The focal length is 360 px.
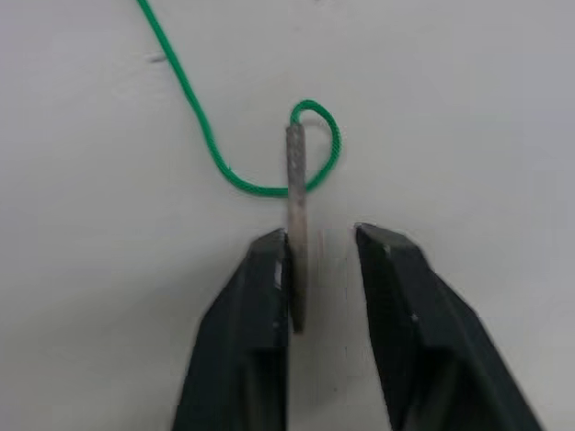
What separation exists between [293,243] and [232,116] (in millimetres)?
42

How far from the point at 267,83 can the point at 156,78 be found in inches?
1.30

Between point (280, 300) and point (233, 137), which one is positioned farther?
point (233, 137)

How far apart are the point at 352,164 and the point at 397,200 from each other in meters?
0.02

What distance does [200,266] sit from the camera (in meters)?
0.10

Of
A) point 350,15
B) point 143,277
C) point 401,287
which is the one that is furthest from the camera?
point 350,15

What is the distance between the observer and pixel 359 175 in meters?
0.11

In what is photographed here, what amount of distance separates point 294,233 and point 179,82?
5.7 centimetres

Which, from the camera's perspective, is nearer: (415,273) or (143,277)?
(415,273)

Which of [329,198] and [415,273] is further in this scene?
[329,198]

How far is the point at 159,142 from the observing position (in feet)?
0.34

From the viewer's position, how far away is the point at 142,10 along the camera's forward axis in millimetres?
110

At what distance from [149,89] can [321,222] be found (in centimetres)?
6.4

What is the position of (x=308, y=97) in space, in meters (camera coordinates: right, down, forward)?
(0.007, -0.036, 0.110)

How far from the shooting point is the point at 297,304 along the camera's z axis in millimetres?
93

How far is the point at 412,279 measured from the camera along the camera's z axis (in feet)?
0.22

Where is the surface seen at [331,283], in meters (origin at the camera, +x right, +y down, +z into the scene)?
(0.012, 0.018, 0.096)

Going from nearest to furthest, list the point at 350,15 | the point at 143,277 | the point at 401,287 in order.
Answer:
the point at 401,287 < the point at 143,277 < the point at 350,15

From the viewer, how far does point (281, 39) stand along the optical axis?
0.11 metres

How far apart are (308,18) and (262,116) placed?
0.132 feet

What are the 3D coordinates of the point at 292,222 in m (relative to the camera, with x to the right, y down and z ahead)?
(0.001, 0.002, 0.101)

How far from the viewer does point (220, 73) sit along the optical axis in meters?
0.11

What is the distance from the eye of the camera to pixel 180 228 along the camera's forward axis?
98 mm
